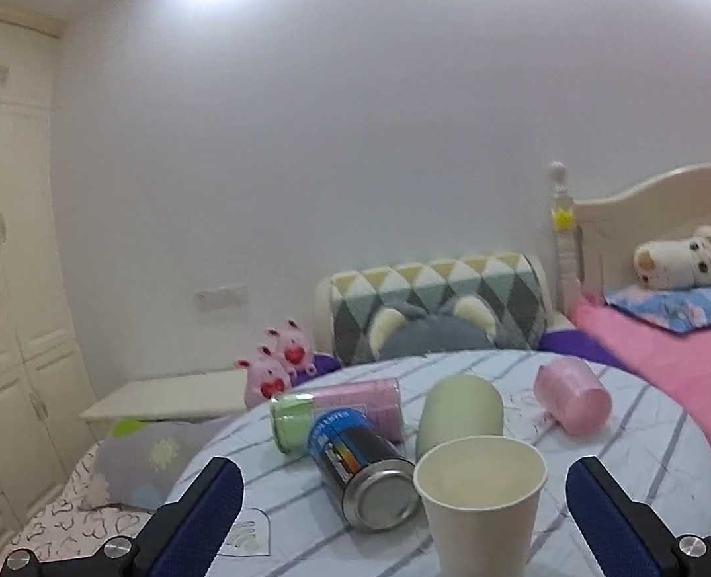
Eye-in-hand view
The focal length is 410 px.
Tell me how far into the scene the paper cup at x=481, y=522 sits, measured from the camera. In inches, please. 6.3 in
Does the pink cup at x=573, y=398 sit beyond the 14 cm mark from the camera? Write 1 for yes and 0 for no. 1
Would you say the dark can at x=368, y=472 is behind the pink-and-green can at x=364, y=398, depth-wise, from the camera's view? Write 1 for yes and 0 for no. 0
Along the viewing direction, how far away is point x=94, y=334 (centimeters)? 171.6 cm
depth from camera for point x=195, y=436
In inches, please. 42.2 in
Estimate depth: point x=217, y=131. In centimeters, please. 142.7 cm
